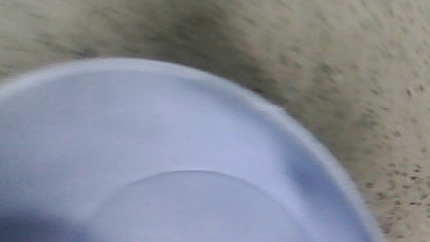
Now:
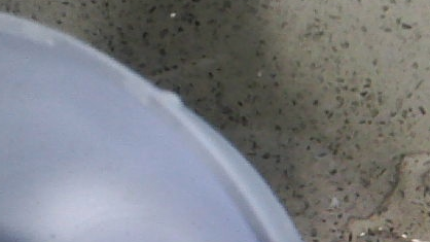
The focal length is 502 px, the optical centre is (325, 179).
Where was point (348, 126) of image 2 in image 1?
[399, 207]
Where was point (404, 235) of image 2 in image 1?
out of view
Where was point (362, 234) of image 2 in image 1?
out of view
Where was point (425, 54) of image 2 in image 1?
out of view
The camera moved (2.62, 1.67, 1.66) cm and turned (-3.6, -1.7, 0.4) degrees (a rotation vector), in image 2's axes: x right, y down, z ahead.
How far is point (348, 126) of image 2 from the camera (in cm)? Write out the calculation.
Same point in image 1: (399, 207)
Lens distortion: small
Corrected for the turn = (399, 207) rotated by (3.6, 1.7, -0.4) degrees = (414, 175)
Parallax in x = 414 - 348 = 66 px
Pixels from centre = 414 - 325 = 89 px
Depth = (focal length · move right - pixels from centre · move ahead) / parallax = (502 · 2.62 - 89 · 1.66) / 66 = (1315.24 - 147.74) / 66 = 1167.5 / 66 = 17.7 cm
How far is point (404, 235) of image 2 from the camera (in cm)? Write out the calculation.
Same point in image 1: out of view, so can't triangulate
Depth ≈ 17.1 cm
